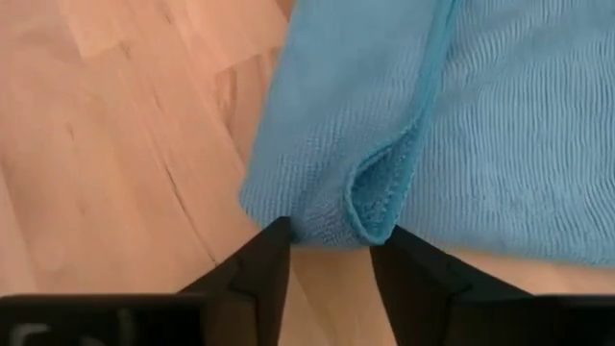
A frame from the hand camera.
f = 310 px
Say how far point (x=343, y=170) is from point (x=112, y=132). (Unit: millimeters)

approximately 101 millimeters

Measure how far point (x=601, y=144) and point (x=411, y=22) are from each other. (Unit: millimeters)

approximately 92 millimeters

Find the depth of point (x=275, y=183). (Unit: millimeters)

approximately 114 millimeters

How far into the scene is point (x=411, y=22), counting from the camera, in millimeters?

approximately 136 millimeters

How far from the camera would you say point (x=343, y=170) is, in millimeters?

approximately 109 millimeters

